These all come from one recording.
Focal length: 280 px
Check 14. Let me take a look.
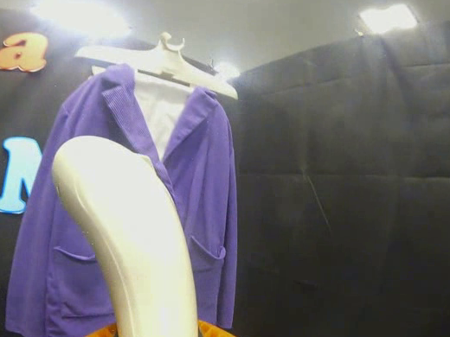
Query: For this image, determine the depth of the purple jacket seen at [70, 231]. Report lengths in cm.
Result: 36.9 cm.
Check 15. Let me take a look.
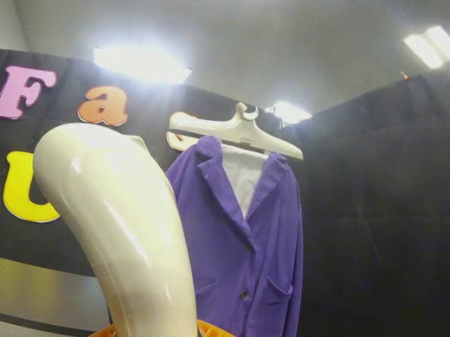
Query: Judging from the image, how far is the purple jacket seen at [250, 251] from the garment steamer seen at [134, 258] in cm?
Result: 52.7 cm.
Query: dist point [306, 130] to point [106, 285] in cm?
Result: 144.7 cm.
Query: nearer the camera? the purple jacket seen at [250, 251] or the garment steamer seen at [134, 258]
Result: The garment steamer.
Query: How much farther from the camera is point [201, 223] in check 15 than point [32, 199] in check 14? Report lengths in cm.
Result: 22.9 cm.
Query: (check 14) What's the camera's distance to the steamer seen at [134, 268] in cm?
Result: 10.0 cm.
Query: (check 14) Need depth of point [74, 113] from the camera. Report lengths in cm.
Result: 40.3 cm.
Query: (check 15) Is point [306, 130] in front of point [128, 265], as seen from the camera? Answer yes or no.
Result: No.
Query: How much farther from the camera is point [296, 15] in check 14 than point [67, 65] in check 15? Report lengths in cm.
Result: 83.9 cm.
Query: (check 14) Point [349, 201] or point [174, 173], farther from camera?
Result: Point [349, 201].
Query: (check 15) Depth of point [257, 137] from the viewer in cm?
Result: 73.8 cm.
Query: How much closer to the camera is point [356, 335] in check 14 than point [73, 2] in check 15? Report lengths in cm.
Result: 126.9 cm.
